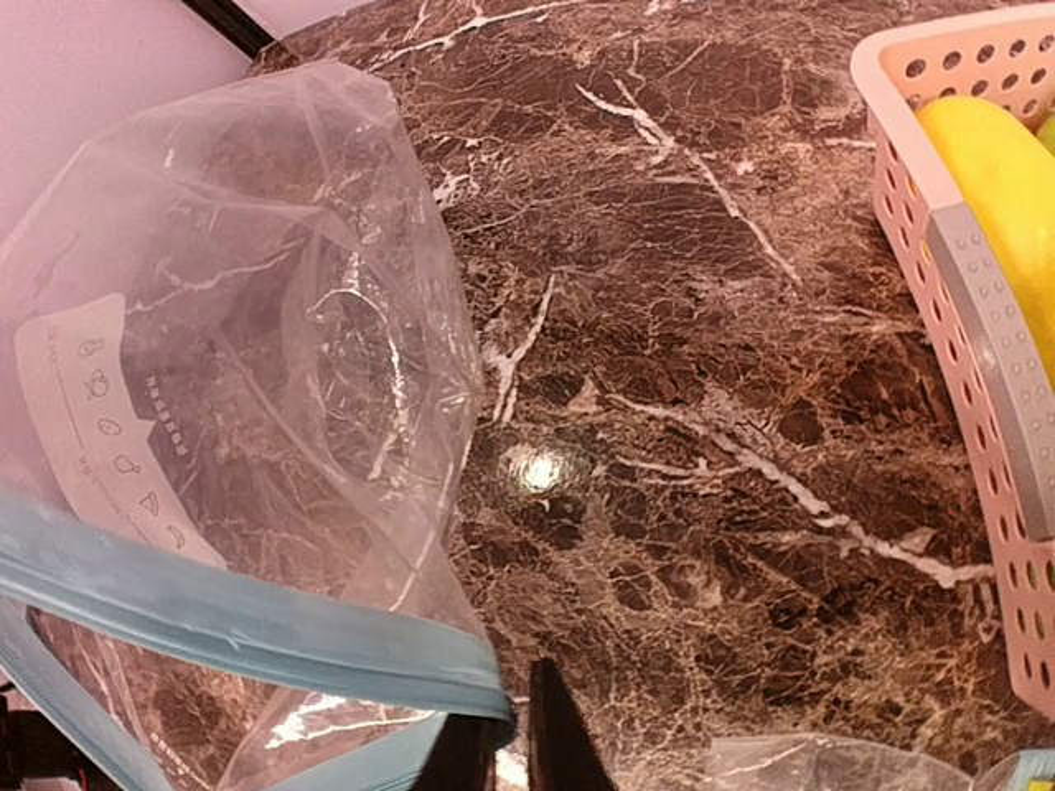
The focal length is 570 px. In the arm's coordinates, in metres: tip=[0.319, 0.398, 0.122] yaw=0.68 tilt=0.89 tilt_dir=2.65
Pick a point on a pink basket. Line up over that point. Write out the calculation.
Pink basket: pixel (907, 74)
Spot straight below the gripper: (647, 636)
Error right in the image ≈ 0.122 m
Error up in the image ≈ 0.156 m
Image right, in the arm's axes = (cos(yaw), sin(yaw)) = (cos(0.68), sin(0.68)) = (0.778, 0.629)
Image up, in the arm's axes = (-sin(yaw), cos(yaw)) = (-0.629, 0.778)
Move = error right · image right + error up · image up = 0.122 · (0.778, 0.629) + 0.156 · (-0.629, 0.778) = (-0.003, 0.198) m
Target = tip + move = (0.319, 0.398) + (-0.003, 0.198) = (0.316, 0.596) m
Distance to move = √((-0.003)² + 0.198²) = 0.198 m
Lined up before moving (within 0.02 m)? 0.198 ≥ 0.02, so no
